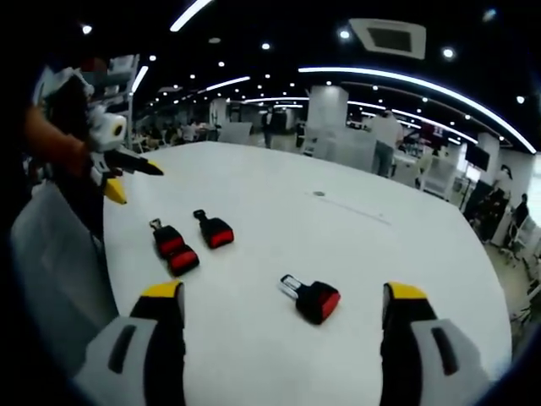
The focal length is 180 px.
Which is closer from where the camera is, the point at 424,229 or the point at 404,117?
the point at 424,229

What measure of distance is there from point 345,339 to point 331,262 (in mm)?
148

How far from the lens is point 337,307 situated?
21.3 cm

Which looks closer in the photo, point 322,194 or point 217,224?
point 217,224

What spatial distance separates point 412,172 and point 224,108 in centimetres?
569.5

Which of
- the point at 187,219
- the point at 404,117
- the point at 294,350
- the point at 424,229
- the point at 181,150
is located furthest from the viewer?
the point at 404,117

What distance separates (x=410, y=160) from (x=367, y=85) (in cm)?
310.0

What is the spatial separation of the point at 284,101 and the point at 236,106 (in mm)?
1623

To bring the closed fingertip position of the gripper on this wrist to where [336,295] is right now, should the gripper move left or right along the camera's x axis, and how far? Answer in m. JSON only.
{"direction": "right", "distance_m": 0.073}

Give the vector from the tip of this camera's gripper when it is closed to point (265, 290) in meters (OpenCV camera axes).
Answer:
(-0.020, 0.057, 0.111)

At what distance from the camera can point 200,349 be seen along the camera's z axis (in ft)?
0.464

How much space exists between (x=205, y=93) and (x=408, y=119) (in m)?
6.627

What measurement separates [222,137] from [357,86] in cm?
454.3

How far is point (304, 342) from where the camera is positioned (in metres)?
0.165

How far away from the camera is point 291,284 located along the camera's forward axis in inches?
9.71

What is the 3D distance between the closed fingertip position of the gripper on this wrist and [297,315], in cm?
11.3

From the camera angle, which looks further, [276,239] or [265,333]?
[276,239]

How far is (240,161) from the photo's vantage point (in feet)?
3.000

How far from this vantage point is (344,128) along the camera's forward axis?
116.7 centimetres

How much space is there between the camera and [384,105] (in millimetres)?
4085

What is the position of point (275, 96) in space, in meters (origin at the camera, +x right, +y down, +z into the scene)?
(-0.041, -3.577, 4.939)

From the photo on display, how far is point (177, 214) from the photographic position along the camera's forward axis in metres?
0.396

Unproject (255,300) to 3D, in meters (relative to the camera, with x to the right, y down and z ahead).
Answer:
(-0.028, 0.127, 0.219)

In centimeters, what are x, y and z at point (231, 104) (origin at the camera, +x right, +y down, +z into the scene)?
(-152.4, -347.3, 517.2)

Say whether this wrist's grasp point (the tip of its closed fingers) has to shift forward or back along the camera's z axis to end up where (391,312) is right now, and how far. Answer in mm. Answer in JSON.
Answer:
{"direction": "back", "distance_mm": 60}

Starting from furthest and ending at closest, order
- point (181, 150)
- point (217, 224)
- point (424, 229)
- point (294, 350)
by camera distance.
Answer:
1. point (181, 150)
2. point (424, 229)
3. point (217, 224)
4. point (294, 350)

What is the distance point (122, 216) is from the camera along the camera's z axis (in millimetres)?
355
